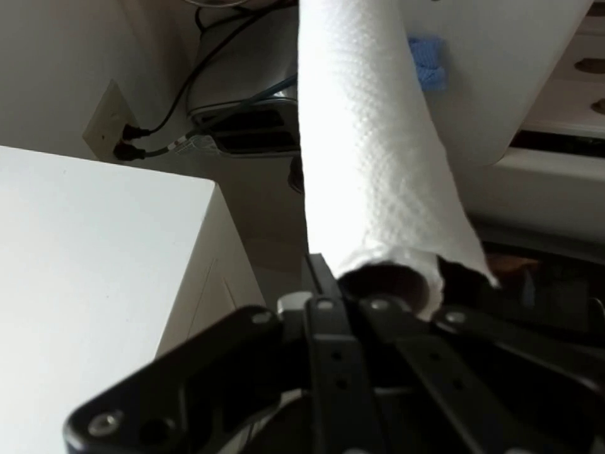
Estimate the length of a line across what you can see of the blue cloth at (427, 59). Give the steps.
True size ≈ 7.7 cm
Endpoints: (425, 38), (431, 90)
Apparent size = √((431 − 425)² + (90 − 38)²) = 52 px
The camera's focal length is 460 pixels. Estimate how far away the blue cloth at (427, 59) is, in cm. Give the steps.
Depth = focal length × true size ÷ apparent size = 460 × 7.7 ÷ 52 = 68.1 cm
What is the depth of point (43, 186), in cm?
31.9
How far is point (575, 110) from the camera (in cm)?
91.1
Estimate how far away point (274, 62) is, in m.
0.666
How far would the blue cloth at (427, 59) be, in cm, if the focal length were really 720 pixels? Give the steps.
Depth = focal length × true size ÷ apparent size = 720 × 7.7 ÷ 52 = 106.6 cm
